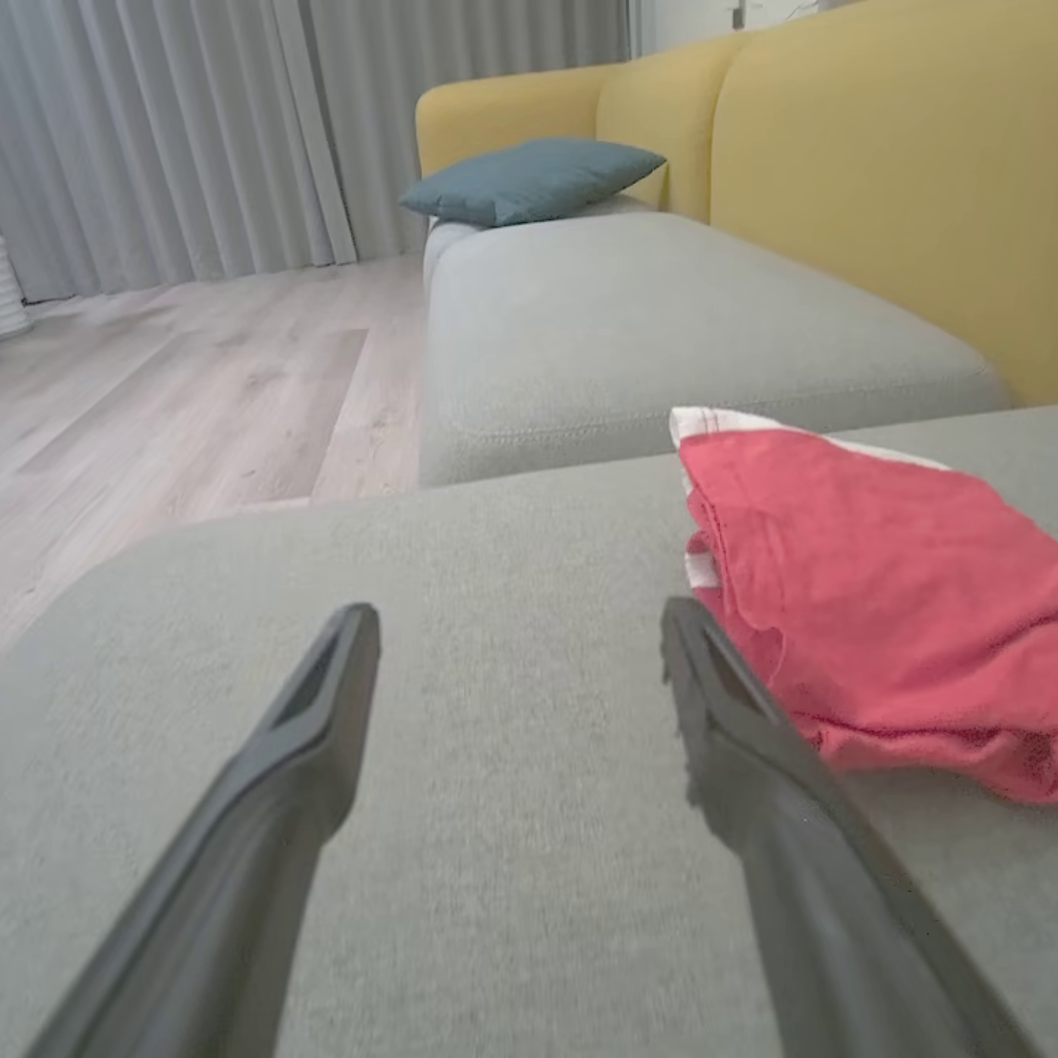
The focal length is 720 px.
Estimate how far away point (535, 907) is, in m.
0.217
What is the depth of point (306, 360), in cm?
209.1
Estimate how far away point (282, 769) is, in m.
0.074
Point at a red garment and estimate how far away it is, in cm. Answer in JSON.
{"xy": [944, 648], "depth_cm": 23.2}
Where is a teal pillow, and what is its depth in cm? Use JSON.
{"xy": [519, 185], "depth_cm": 155.9}
